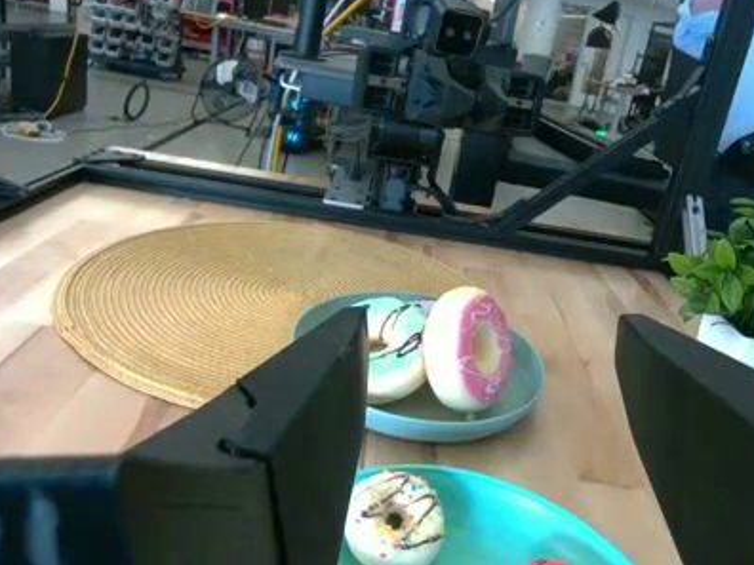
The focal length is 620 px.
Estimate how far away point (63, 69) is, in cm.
351.5
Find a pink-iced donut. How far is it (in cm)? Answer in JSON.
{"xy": [467, 337], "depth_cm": 40.0}
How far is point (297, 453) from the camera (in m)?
0.067
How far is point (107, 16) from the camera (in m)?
4.134
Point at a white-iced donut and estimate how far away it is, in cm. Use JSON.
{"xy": [395, 316], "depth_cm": 43.3}
